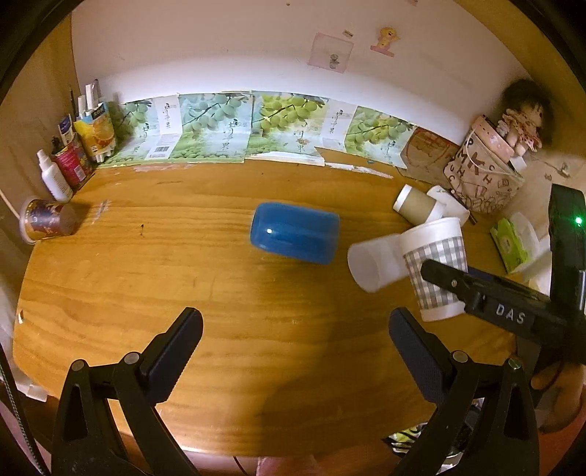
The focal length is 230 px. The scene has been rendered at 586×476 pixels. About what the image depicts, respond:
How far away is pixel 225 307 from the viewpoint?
24.7 cm

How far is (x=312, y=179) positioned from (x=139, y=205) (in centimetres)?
30.0

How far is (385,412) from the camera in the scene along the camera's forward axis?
197 mm

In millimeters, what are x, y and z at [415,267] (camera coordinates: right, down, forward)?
(110, 26, 180)

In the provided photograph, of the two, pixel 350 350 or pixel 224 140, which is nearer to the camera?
pixel 350 350

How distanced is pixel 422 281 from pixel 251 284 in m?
0.191

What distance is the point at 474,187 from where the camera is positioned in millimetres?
409

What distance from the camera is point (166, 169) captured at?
0.354 metres

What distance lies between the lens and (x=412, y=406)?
20.2 centimetres

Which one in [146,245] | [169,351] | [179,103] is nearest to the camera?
[169,351]

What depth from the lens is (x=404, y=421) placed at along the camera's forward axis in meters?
0.189

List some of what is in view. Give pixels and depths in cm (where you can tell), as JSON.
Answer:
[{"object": "white cup", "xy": [373, 262], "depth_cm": 25.0}, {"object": "patterned cup", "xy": [45, 220]}, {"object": "blue cup", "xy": [295, 232], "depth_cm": 25.4}]

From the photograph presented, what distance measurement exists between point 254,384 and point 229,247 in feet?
0.572

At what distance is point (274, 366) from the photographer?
21.9 cm

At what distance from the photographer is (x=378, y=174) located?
1.436ft

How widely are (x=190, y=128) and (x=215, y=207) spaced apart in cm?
24.1

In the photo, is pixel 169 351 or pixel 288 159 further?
pixel 288 159

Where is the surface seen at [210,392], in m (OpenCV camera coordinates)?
(-0.089, 0.166, 0.190)
